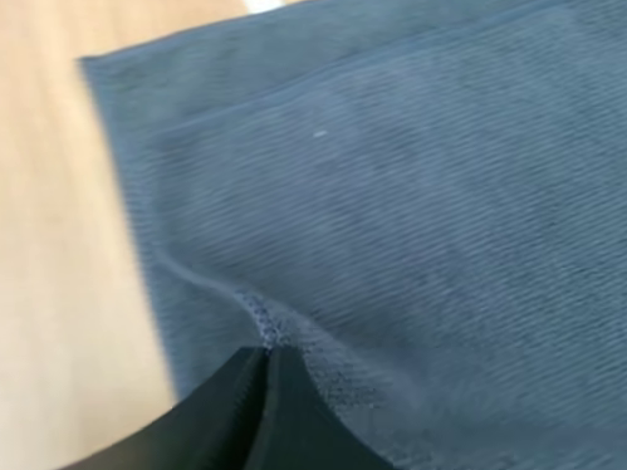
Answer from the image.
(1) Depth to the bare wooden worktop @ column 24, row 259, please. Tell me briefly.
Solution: The bare wooden worktop @ column 24, row 259 is at a depth of 15.4 centimeters.
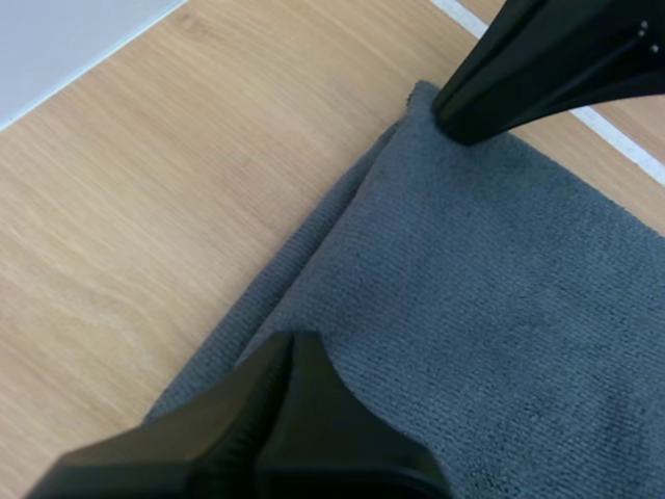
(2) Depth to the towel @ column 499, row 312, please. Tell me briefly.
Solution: The towel @ column 499, row 312 is at a depth of 15.9 centimeters.
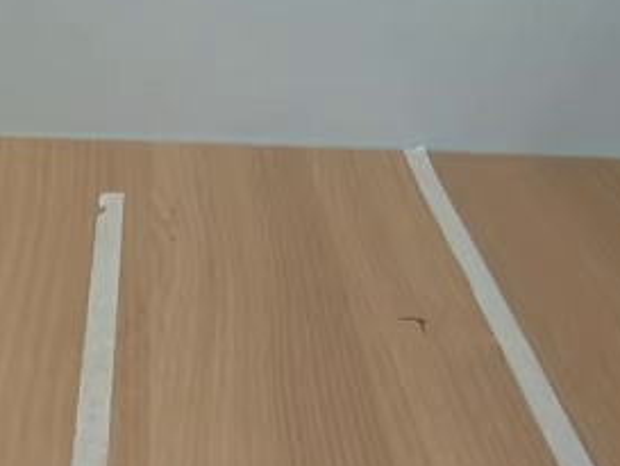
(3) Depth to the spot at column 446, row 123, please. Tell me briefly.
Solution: The spot at column 446, row 123 is at a depth of 50.0 centimeters.
